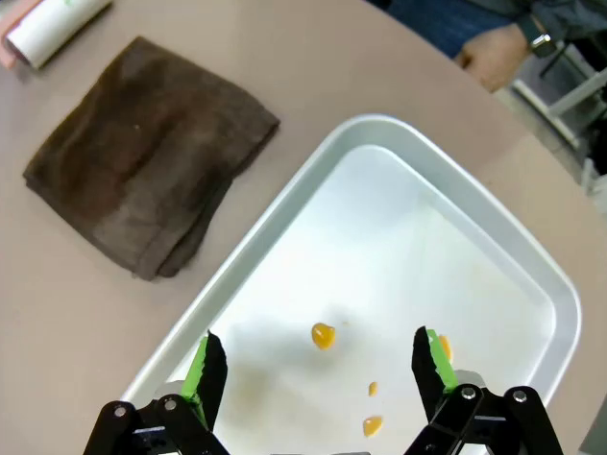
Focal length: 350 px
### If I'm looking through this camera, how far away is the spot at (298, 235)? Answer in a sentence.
The depth is 25.4 cm.

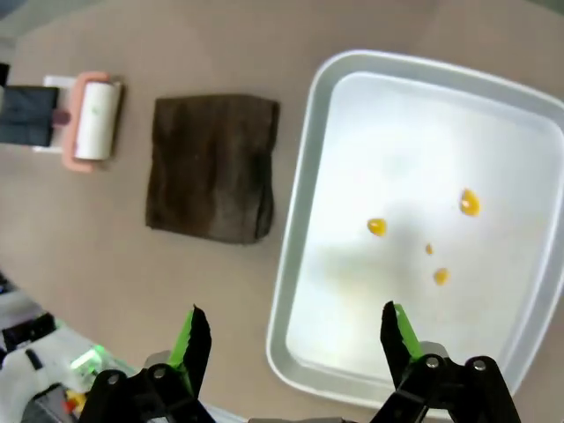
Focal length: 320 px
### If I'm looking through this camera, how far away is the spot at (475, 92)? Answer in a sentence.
The depth is 26.5 cm.

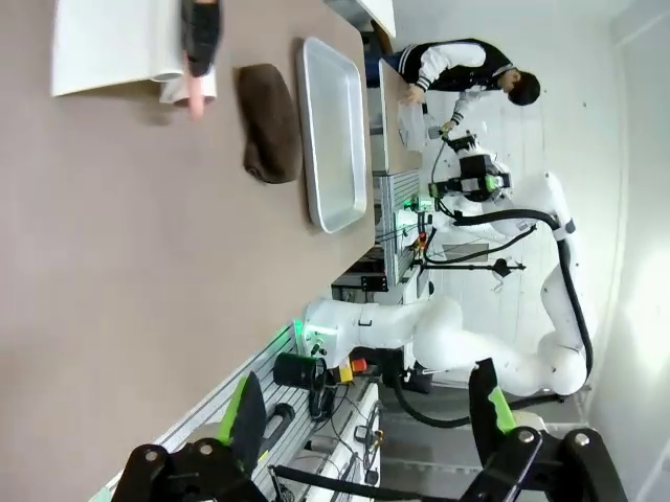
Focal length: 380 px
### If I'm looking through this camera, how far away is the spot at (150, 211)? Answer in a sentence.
The depth is 33.6 cm.

